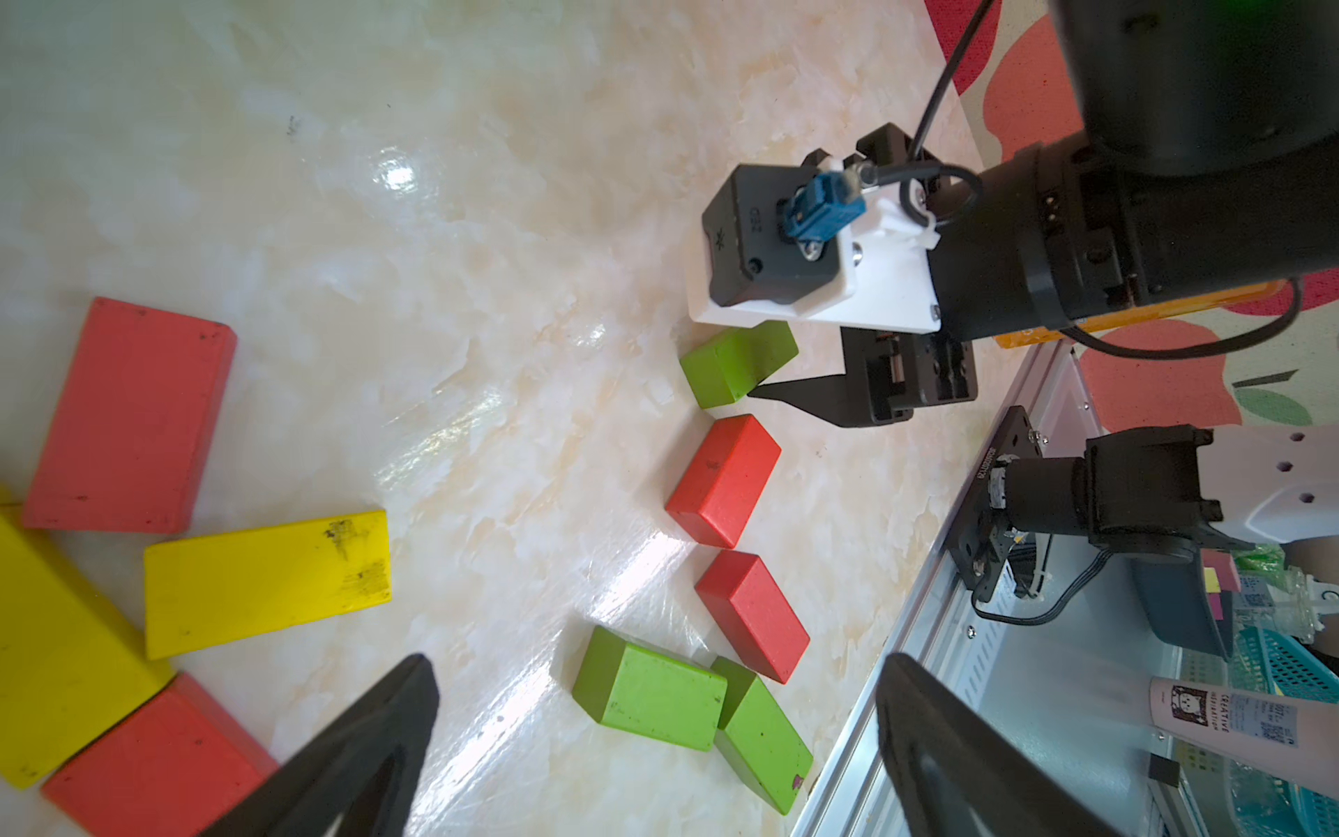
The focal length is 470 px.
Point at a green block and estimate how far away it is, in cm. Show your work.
Location: (639, 690)
Opposite edges: (581, 667), (717, 721)
Apparent size = √((717 − 581)² + (721 − 667)²) = 146 px
Real size ≈ 6.6 cm
Distance from the camera = focal length × real size ÷ apparent size = 470 × 6.6 ÷ 146 = 21.2 cm
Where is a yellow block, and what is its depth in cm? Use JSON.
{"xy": [239, 585], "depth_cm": 14.1}
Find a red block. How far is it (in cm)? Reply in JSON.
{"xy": [137, 411], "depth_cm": 13.4}
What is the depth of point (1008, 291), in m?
0.162
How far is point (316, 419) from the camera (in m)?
0.168
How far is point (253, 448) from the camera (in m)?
0.158
